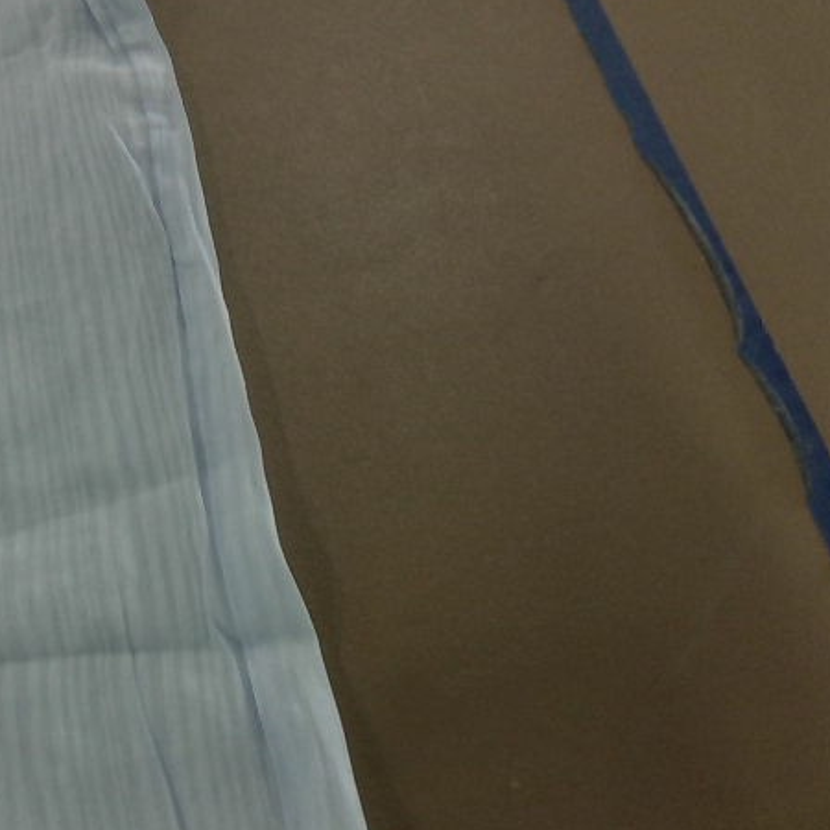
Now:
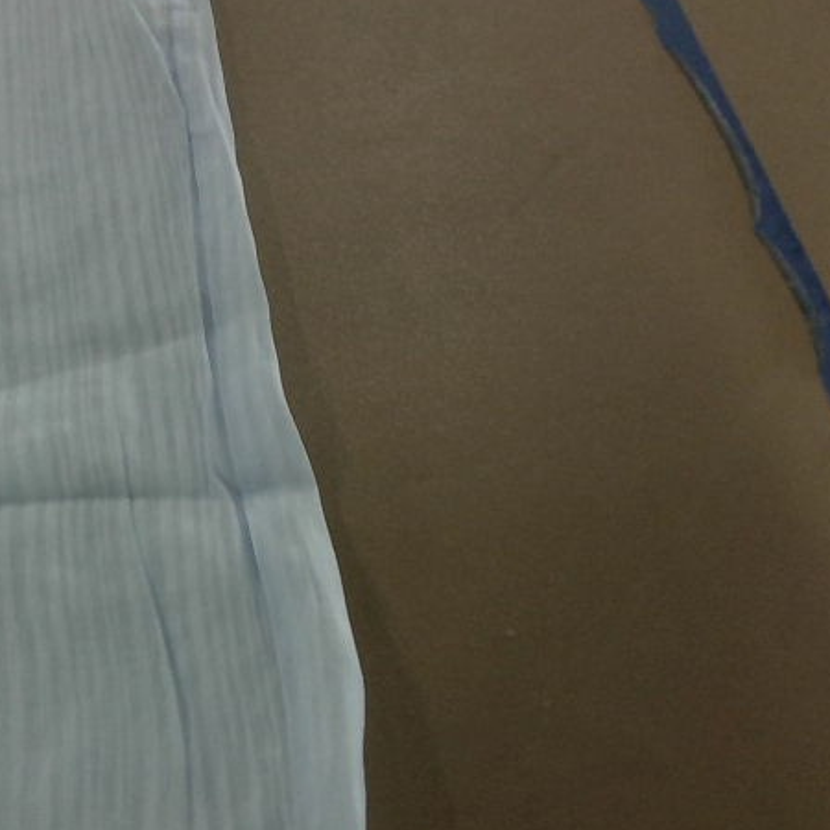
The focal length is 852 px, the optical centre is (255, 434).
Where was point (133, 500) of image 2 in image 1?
[135, 655]
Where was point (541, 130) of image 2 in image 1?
[522, 249]
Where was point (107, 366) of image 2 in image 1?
[103, 511]
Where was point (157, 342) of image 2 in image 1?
[151, 485]
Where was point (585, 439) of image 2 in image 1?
[580, 579]
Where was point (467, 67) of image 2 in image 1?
[447, 183]
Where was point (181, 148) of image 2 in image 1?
[166, 277]
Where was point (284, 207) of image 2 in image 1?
[272, 337]
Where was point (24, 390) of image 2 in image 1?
[22, 538]
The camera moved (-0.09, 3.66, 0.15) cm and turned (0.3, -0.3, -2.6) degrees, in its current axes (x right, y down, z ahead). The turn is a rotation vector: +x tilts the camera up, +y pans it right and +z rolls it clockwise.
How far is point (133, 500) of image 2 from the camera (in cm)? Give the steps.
Same point in image 1: (135, 655)
Lens distortion: small
With the camera's turn undone = (135, 655) rotated by (-0.3, 0.3, 2.6) degrees = (129, 654)
Shift in y = 654 − 500 = 154 px
Pixels from centre = 654 − 434 = 220 px
Depth = (focal length × move down − pixels from centre × move ahead) ÷ shift = (852 × 3.66 − 220 × 0.15) ÷ 154 = (3118.32 − 33) ÷ 154 = 3085.32 ÷ 154 = 20.0 cm
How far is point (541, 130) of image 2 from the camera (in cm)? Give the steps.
Same point in image 1: (522, 249)
Lens distortion: small
With the camera's turn undone = (522, 249) rotated by (-0.3, 0.3, 2.6) degrees = (535, 266)
Shift in y = 266 − 130 = 136 px
Pixels from centre = 266 − 434 = -168 px
Depth = (focal length × move down − pixels from centre × move ahead) ÷ shift = (852 × 3.66 − (-168) × 0.15) ÷ 136 = (3118.32 − (-25.2)) ÷ 136 = 3143.52 ÷ 136 = 23.1 cm
